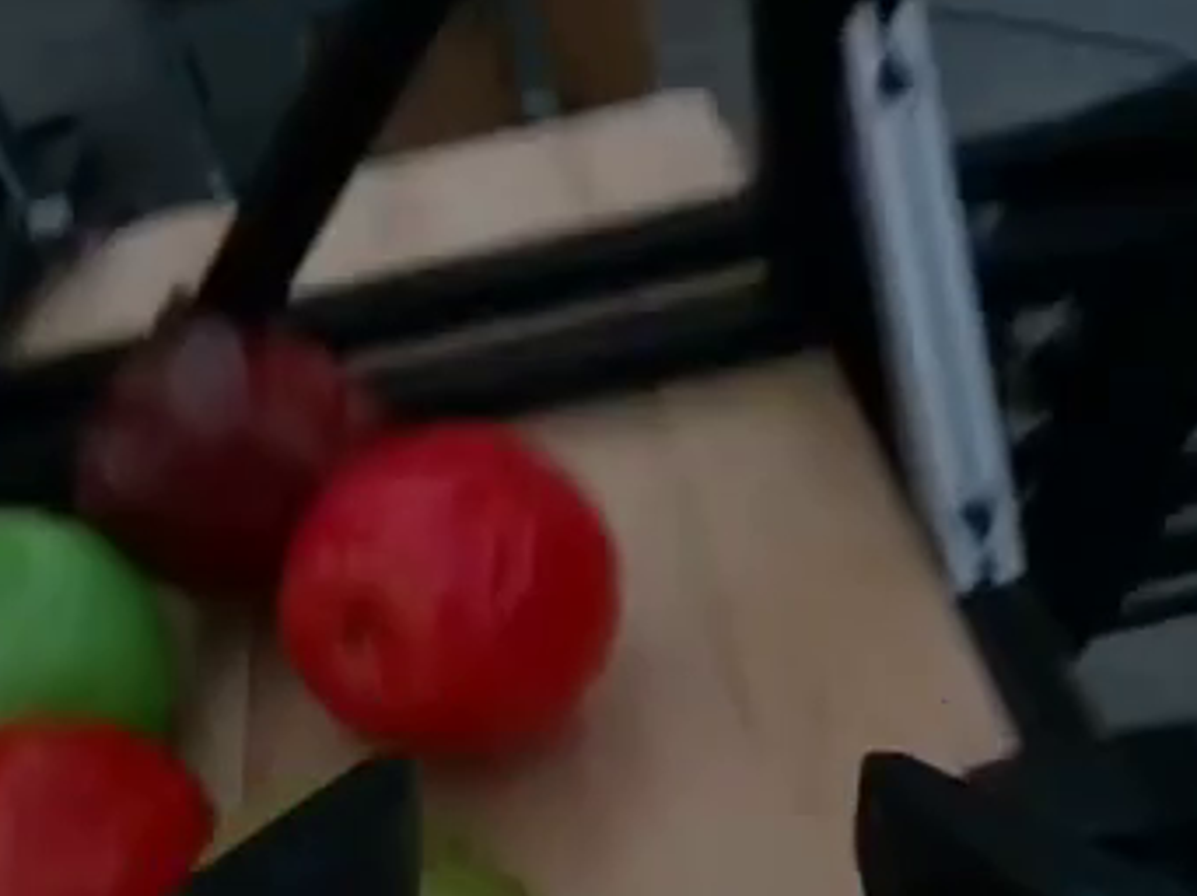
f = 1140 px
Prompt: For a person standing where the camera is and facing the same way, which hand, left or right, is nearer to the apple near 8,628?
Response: left

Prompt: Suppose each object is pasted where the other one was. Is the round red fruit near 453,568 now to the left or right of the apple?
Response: left

